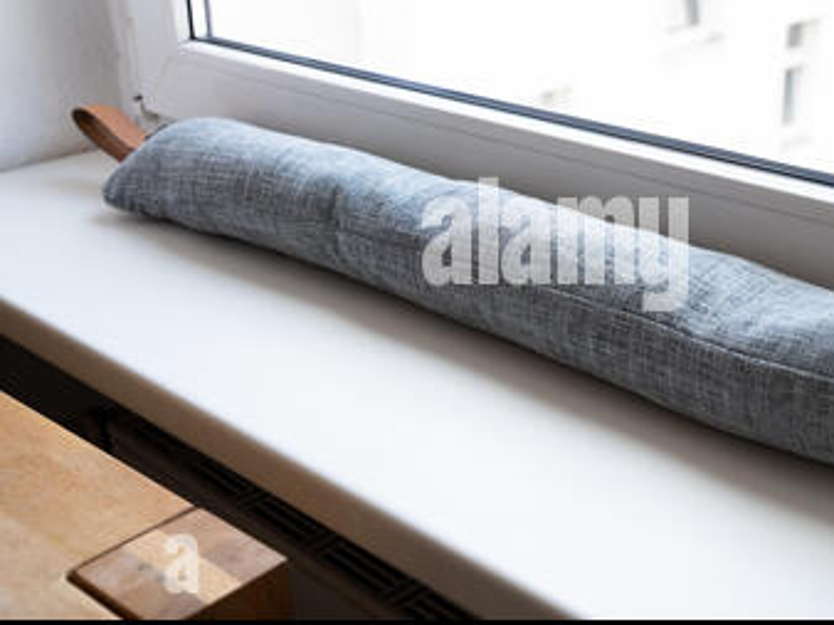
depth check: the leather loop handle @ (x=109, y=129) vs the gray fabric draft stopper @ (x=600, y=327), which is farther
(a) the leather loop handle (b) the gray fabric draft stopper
(a) the leather loop handle
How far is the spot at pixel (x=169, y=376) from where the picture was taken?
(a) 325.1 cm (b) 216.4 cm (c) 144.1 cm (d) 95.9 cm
(c) 144.1 cm
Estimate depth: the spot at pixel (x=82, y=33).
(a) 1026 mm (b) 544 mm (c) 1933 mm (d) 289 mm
(c) 1933 mm
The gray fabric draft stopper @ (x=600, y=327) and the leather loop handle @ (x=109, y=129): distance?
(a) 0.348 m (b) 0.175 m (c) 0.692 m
(c) 0.692 m
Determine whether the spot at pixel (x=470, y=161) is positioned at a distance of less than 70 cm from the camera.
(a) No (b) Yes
(a) No
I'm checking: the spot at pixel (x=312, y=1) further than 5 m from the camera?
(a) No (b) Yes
(a) No
